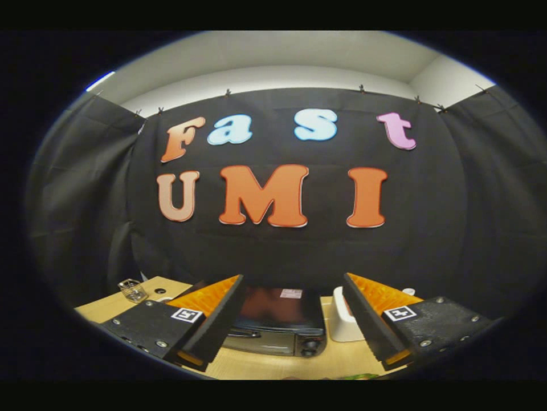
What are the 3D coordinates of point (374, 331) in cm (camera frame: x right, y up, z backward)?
(5.1, -7.6, -6.5)

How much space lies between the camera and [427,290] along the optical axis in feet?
1.912

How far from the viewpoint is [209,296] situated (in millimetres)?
107

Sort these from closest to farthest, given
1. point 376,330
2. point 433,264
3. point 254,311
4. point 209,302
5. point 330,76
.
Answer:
point 376,330 < point 209,302 < point 254,311 < point 433,264 < point 330,76

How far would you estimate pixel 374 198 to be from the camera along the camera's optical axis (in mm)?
666

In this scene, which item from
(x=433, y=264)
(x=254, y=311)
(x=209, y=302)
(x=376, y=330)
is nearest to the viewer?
(x=376, y=330)

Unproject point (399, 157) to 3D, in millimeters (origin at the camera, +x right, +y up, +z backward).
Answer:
(533, 245, -645)

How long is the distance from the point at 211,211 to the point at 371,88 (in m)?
1.126

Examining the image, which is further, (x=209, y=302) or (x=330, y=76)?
(x=330, y=76)

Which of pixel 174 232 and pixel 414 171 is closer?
pixel 414 171

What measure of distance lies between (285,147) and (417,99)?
0.849m

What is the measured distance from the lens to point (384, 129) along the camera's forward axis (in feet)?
2.175

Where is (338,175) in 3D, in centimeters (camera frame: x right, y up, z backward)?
(25.3, 13.9, -69.9)

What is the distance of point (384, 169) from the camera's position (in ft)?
2.168

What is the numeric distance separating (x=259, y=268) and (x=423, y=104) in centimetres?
130.9

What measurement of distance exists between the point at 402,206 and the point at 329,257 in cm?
39.4

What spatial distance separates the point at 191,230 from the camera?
2.750ft

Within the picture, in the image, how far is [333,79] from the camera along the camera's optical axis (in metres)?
0.785

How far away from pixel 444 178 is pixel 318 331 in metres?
0.891

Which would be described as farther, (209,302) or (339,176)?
(339,176)

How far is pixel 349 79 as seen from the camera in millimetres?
764

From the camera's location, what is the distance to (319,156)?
0.717 m

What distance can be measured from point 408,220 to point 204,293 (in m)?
0.802
